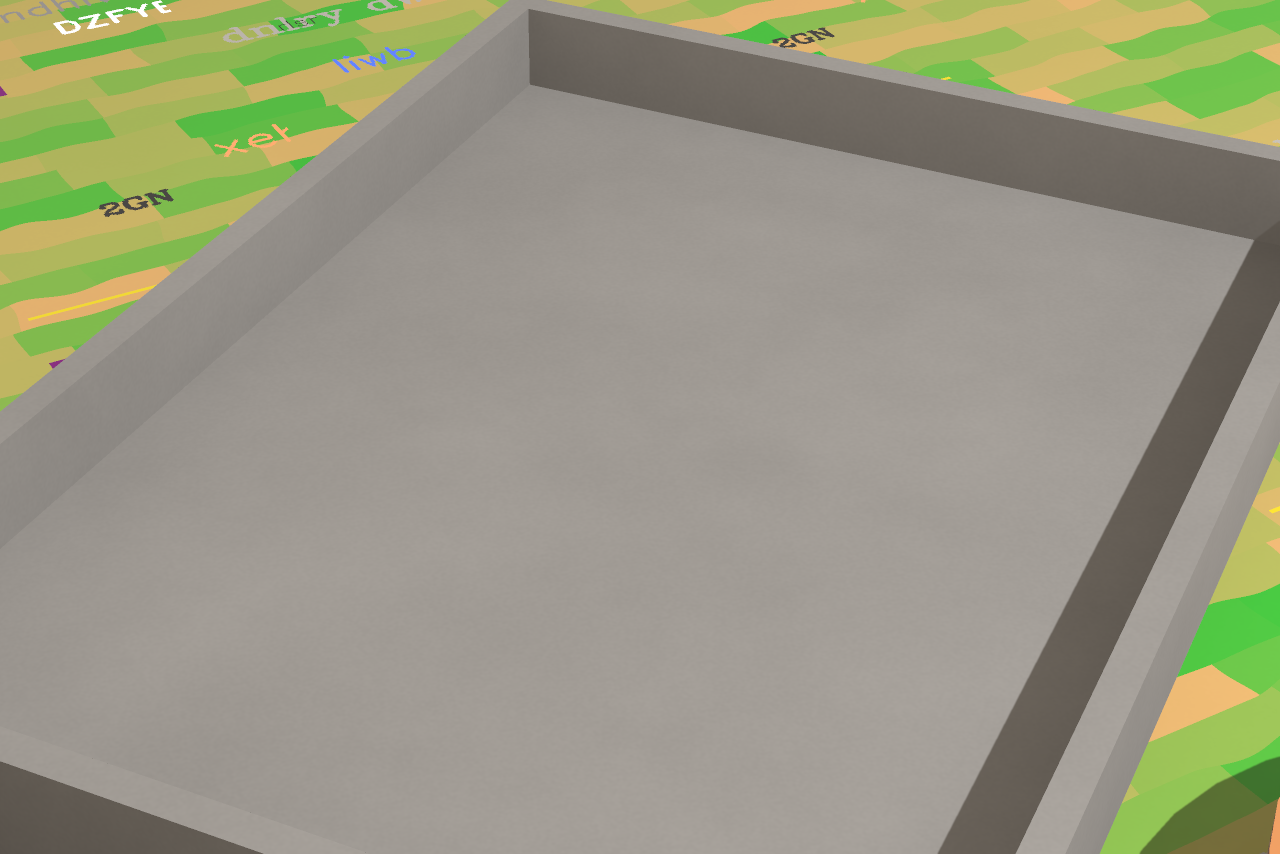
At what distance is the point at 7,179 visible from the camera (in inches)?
19.80

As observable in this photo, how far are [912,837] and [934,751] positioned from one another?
1.9cm

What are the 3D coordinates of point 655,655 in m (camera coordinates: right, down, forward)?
(0.002, 0.035, 0.372)

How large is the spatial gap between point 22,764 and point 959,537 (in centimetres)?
15.5

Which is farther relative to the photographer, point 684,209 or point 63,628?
point 684,209

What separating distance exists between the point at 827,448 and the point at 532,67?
151mm

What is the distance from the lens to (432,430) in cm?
42.2

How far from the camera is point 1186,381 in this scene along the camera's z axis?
0.437 metres

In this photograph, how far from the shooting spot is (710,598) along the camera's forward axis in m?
0.383

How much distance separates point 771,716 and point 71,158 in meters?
0.227

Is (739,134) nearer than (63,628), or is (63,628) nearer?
(63,628)

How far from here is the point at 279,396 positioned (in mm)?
430

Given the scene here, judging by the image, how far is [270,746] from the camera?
354 millimetres

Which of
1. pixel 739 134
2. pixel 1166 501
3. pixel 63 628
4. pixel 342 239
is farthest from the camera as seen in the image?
pixel 739 134

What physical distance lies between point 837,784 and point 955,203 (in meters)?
0.176

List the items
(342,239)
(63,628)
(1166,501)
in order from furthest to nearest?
1. (342,239)
2. (1166,501)
3. (63,628)

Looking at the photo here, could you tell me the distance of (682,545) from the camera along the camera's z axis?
395 millimetres

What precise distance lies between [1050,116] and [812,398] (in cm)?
9.3

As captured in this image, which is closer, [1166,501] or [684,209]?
[1166,501]

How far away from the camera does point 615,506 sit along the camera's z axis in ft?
1.324

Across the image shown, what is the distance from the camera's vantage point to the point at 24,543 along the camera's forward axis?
1.293 feet

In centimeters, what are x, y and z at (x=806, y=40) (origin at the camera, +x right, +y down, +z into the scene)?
(3.8, -8.9, 56.1)

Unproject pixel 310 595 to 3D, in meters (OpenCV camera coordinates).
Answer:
(-0.052, 0.026, 0.383)
